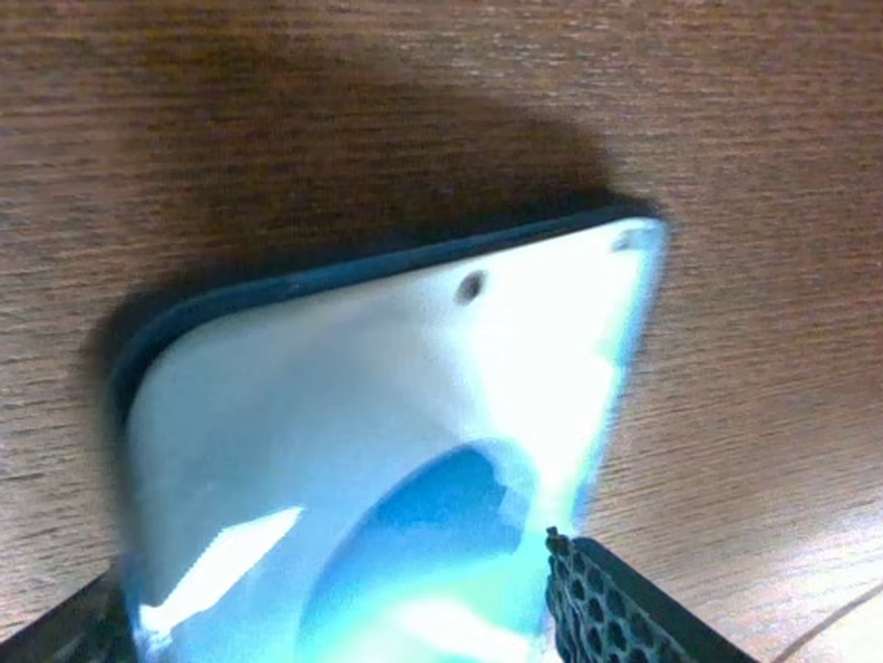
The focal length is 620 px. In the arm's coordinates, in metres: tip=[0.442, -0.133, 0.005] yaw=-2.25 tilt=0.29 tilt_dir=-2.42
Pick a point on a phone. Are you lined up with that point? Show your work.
Phone: pixel (362, 403)
Going straight down, the gripper lands at: (381, 557)
Gap right in the picture: about -0.003 m
Gap up in the picture: about 0.029 m
Picture right, in the arm's axes = (cos(yaw), sin(yaw)) = (cos(-2.25), sin(-2.25)) = (-0.628, -0.778)
Picture up, in the arm's axes = (-sin(yaw), cos(yaw)) = (0.778, -0.628)
Move = gap right * picture right + gap up * picture up = -0.003 * (-0.628, -0.778) + 0.029 * (0.778, -0.628) = (0.024, -0.016) m
Target = tip + move = (0.442, -0.133) + (0.024, -0.016) = (0.466, -0.149) m
Length of the move = sqrt(0.024^2 + (-0.016)^2) = 0.029 m
Lined up (within 0.02 m)? 0.029 >= 0.02, so no
